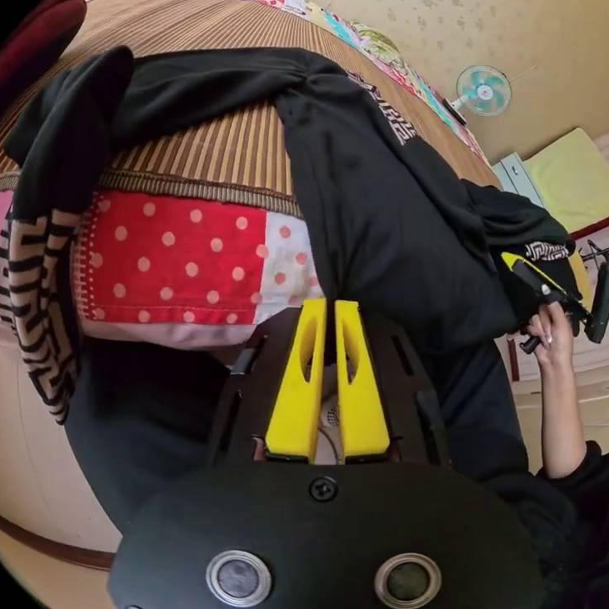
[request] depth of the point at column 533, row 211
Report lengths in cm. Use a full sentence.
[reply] The point at column 533, row 211 sits 39.8 centimetres from the camera.
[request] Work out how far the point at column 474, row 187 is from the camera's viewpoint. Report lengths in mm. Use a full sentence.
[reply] The distance from the camera to the point at column 474, row 187 is 477 millimetres.
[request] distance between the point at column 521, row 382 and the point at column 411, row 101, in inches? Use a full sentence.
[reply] As the crow flies, the point at column 521, row 382 to the point at column 411, row 101 is 116.4 inches.
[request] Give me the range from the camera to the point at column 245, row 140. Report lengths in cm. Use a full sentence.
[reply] Looking through the camera, the point at column 245, row 140 is about 18.2 centimetres away.
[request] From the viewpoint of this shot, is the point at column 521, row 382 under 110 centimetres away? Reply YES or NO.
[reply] NO
